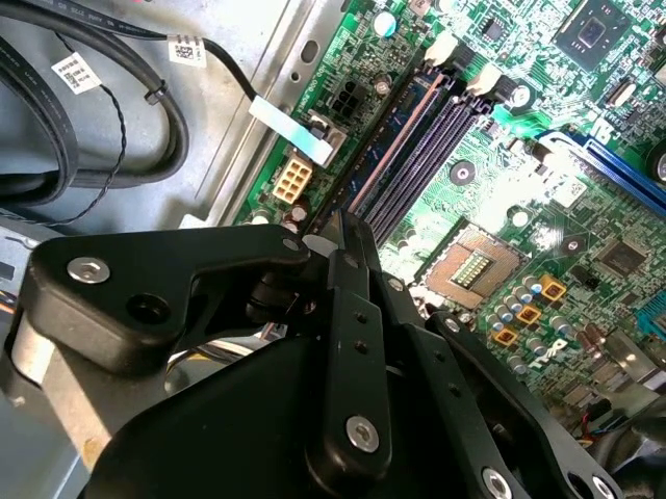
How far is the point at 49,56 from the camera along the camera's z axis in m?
0.167

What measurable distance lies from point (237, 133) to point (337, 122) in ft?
0.160

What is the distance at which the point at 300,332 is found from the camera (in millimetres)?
106

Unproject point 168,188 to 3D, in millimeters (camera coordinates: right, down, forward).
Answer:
(-81, -30, 202)

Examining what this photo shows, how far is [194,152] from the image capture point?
194 mm

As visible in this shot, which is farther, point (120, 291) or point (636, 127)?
point (636, 127)

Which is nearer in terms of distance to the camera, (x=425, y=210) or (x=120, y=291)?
(x=120, y=291)

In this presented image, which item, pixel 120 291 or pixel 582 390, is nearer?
pixel 120 291

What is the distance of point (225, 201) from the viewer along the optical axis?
20.1 cm

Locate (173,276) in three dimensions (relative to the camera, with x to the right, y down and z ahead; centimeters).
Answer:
(-3.0, 0.5, 7.8)

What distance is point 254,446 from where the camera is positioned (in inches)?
2.41

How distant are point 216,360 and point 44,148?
13.8 cm

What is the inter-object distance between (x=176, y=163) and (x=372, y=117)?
91 mm

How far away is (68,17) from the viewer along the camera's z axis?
0.142 metres

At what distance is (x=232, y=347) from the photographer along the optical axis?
9.58 inches

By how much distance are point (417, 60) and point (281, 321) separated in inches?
4.68

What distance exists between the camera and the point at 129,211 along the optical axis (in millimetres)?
207

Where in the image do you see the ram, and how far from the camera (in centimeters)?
(369, 146), 16.9 centimeters
